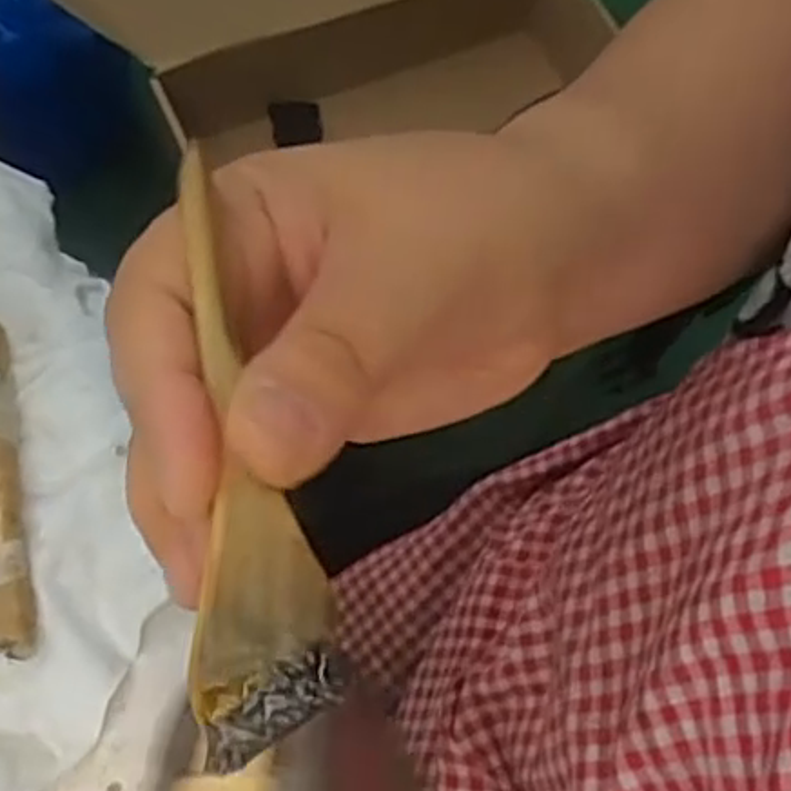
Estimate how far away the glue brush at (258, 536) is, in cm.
19.4
